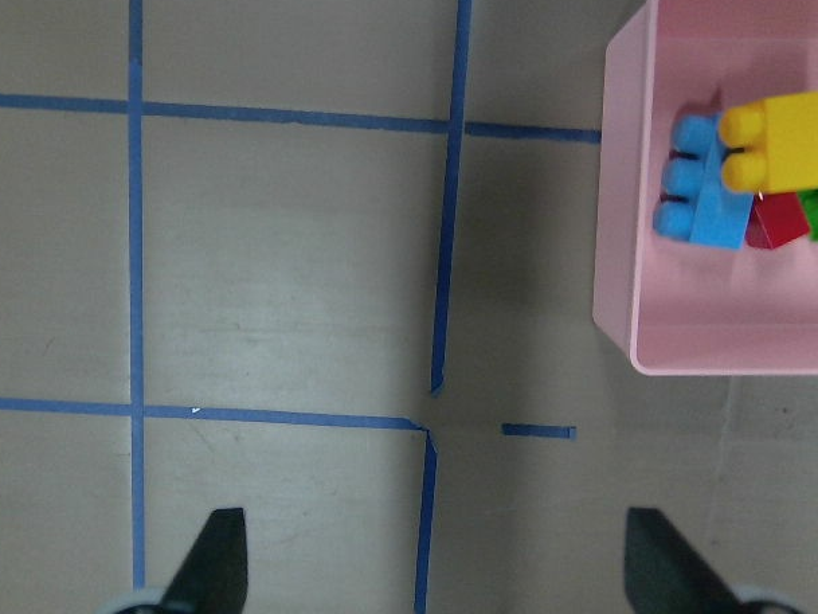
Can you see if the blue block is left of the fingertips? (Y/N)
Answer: N
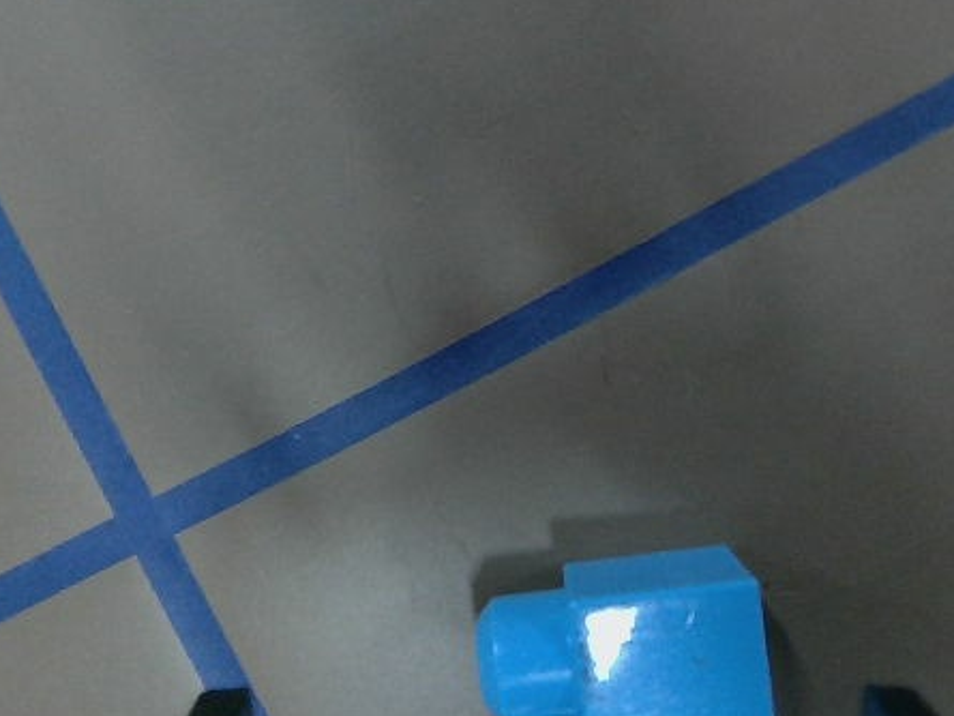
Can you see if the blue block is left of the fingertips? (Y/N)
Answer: N
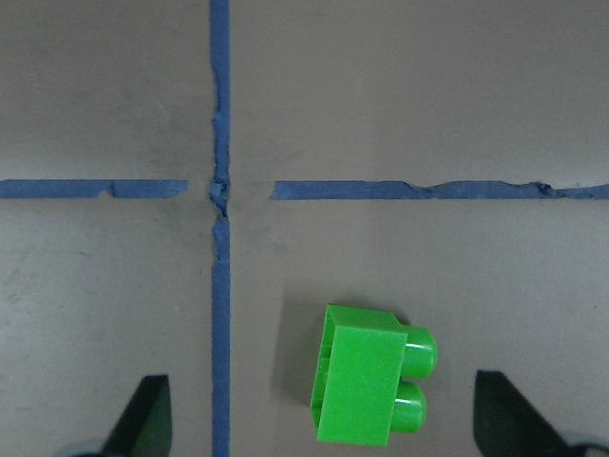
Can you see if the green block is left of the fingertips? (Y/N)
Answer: N
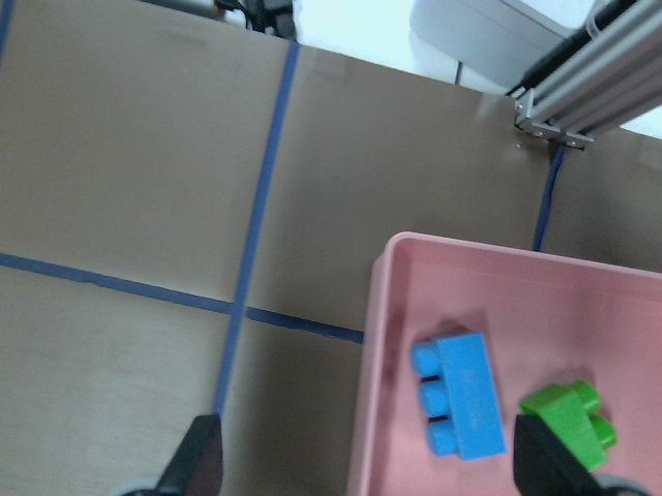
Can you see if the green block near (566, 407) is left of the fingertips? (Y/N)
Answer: N
